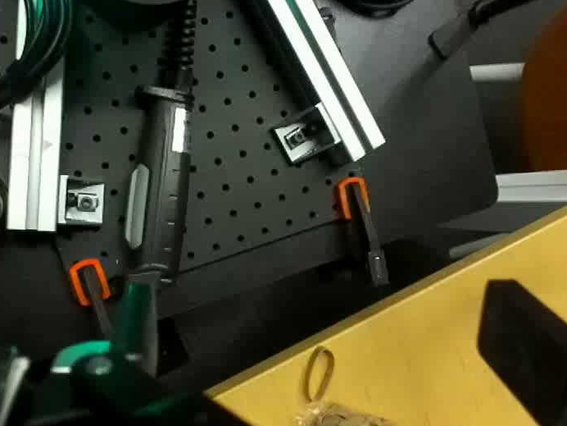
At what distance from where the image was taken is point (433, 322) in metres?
0.661

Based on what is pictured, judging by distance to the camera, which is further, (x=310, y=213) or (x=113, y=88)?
(x=310, y=213)

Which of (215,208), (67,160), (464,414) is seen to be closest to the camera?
(67,160)

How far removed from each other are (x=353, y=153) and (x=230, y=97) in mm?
128

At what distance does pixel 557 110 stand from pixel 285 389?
0.763m

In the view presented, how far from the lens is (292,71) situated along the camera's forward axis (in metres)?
0.585

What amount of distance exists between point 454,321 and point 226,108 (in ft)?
1.099

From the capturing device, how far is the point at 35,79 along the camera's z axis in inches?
17.85

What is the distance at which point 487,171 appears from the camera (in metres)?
0.692

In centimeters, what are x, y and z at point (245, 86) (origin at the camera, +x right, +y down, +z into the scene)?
(-3.7, -12.1, 58.1)

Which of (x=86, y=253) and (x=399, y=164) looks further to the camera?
(x=399, y=164)

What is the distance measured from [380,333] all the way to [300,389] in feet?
0.342

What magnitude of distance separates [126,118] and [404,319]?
0.353m

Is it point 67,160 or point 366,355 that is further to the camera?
point 366,355

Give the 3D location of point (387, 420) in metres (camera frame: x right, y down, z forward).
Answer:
(0.106, 0.214, 0.626)

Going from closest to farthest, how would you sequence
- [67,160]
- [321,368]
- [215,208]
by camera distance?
1. [67,160]
2. [215,208]
3. [321,368]

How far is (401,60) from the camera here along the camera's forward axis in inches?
25.63

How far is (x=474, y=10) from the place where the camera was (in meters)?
0.667

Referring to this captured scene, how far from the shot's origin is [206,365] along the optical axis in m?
1.338

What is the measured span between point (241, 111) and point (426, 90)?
209 millimetres

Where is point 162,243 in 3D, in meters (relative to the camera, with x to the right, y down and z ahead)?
(-0.107, 0.027, 0.520)

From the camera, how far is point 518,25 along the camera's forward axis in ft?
5.514

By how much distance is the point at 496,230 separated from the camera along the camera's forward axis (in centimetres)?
100.2
